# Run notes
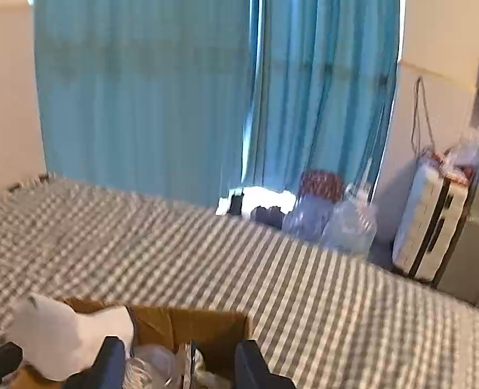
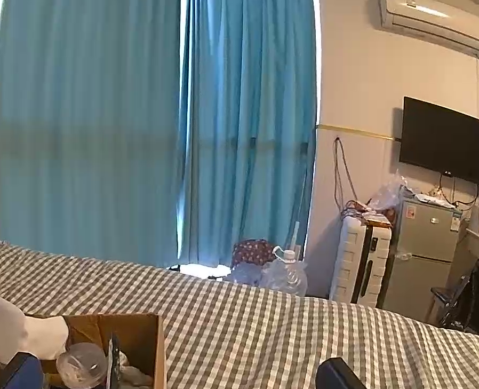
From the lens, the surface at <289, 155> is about 2.32 m away.
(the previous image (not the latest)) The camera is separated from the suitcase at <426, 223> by 1.56 m.
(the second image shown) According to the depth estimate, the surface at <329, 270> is 2.22 m from the camera.
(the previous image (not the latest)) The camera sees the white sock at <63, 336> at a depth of 0.24 m.
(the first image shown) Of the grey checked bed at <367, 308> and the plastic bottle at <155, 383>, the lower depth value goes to the plastic bottle.
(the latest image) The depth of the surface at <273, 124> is 2.34 m.
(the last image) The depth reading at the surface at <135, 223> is 1.81 m.
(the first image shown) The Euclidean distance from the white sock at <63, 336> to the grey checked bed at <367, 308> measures 0.43 m.
